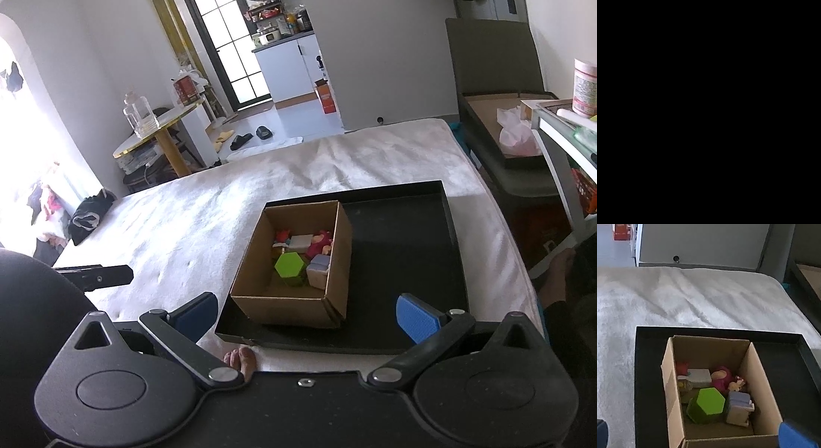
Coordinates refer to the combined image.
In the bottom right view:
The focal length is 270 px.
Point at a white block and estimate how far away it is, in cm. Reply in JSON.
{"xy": [699, 376], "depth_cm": 51.4}
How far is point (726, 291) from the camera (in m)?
0.855
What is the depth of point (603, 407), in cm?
45.7
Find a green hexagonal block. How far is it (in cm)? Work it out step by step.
Location: (707, 404)
Edge pixels: (693, 422), (719, 392)
Apparent size = √((719 - 693)² + (422 - 392)²) = 40 px
Physical size ≈ 6.8 cm
Distance = focal length · physical size / apparent size = 270 · 6.8 / 40 = 45.9 cm
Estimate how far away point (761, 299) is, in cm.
85.2
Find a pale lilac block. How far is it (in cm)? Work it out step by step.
Location: (739, 405)
Edge pixels: (739, 425), (742, 392)
Apparent size = √((742 - 739)² + (425 - 392)²) = 33 px
Physical size ≈ 5.9 cm
Distance = focal length · physical size / apparent size = 270 · 5.9 / 33 = 48.3 cm
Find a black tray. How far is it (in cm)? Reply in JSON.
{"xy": [802, 369], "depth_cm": 62.7}
